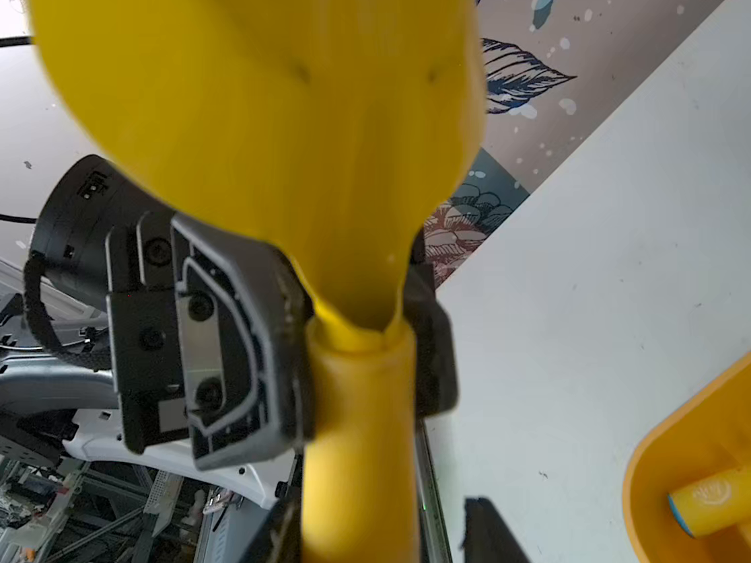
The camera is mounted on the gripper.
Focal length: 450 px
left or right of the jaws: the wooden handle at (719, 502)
right

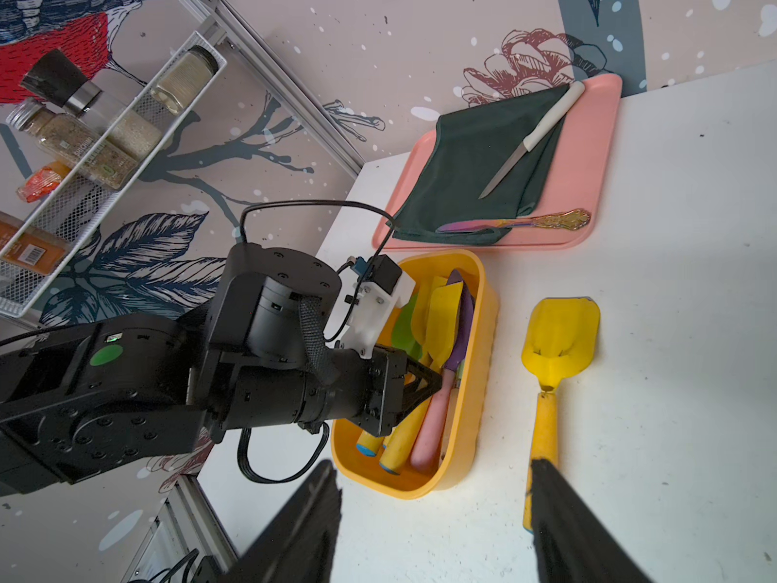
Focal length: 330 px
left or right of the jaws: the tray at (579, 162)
right

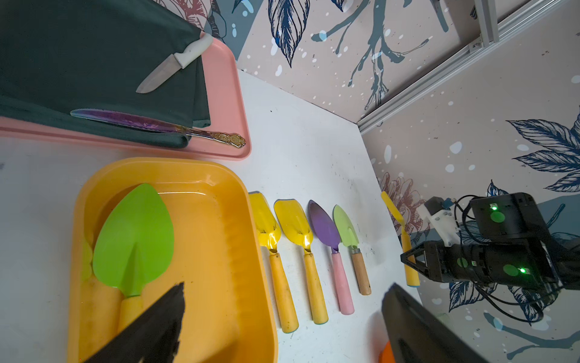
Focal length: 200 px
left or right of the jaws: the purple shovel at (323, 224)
right

